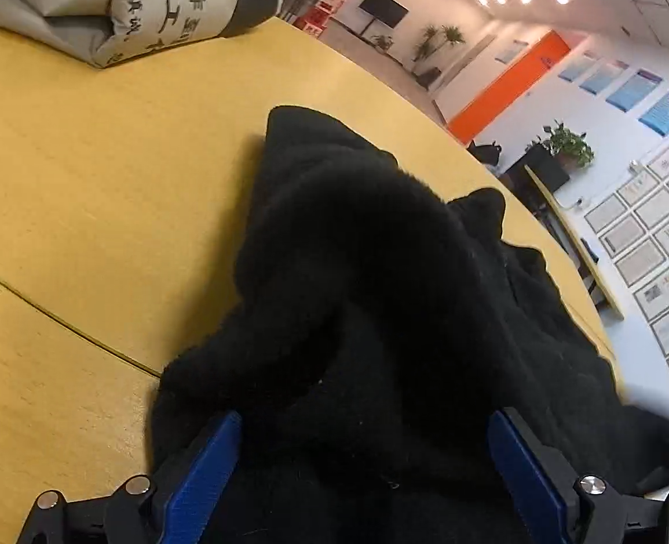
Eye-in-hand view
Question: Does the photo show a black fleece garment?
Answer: yes

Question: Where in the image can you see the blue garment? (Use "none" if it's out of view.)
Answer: none

